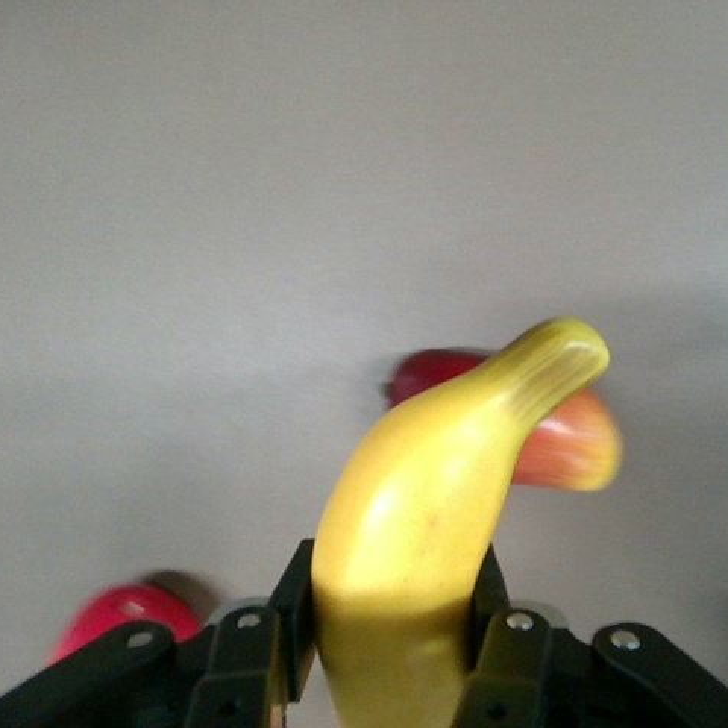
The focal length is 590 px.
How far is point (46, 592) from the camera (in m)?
0.367
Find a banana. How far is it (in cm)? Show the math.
Location: (408, 522)
Edge pixels: (343, 472), (492, 537)
Size in the image = sqrt((492 - 343)**2 + (537 - 472)**2) = 163 px
True size ~ 3.6 cm
Depth = focal length * true size / size in the image = 590 * 3.6 / 163 = 13.0 cm
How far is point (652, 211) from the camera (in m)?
0.322
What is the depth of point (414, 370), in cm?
29.2
